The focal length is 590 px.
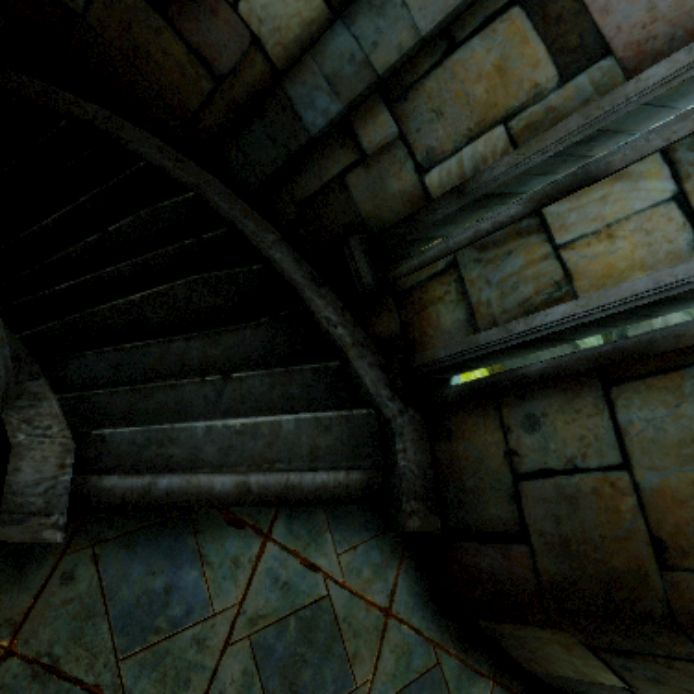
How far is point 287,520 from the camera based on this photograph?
11.4ft

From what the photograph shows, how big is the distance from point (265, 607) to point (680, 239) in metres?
2.74

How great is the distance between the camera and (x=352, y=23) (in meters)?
3.59

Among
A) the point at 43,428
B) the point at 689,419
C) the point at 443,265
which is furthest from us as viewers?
the point at 443,265

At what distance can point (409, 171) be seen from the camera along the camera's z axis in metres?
3.90

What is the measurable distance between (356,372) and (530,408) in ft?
3.81

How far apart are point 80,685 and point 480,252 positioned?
3014mm

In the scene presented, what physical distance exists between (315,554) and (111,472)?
4.26 ft

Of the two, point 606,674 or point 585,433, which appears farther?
point 606,674

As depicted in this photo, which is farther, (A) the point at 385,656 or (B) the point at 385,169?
(B) the point at 385,169

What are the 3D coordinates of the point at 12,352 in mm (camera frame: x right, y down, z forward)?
(-1836, 23, 3073)

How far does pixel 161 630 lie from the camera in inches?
114

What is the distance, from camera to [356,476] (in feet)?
12.4

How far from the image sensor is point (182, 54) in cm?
451

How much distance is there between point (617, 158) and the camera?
3.00m

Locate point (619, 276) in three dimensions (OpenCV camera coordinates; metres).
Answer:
(1.34, -0.38, 3.11)

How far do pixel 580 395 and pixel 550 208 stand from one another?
1.01 m

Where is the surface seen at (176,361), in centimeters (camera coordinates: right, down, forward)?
(-109, 8, 370)

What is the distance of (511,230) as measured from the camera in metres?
3.51

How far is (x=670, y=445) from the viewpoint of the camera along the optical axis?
295cm

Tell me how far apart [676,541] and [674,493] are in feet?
0.67

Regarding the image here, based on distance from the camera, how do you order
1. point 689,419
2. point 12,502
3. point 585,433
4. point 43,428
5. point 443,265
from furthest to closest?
point 443,265 → point 585,433 → point 689,419 → point 43,428 → point 12,502

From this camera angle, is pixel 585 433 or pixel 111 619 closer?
pixel 111 619
